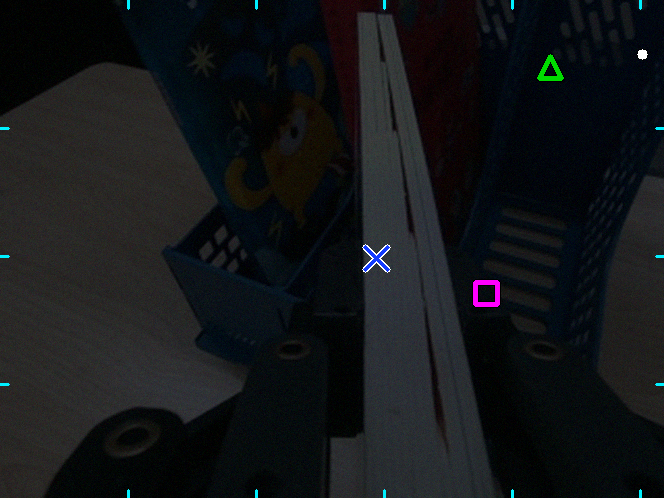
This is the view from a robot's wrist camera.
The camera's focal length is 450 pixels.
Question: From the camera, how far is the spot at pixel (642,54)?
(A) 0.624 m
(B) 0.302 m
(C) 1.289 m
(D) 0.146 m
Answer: B

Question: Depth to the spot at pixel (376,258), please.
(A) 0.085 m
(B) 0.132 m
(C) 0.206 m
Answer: A

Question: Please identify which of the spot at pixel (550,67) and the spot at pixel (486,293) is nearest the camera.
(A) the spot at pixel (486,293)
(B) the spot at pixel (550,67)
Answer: A

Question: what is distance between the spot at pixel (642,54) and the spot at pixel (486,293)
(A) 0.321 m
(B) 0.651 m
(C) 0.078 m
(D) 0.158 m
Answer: A

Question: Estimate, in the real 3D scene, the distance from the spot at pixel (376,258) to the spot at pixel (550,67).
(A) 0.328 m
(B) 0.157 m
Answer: A

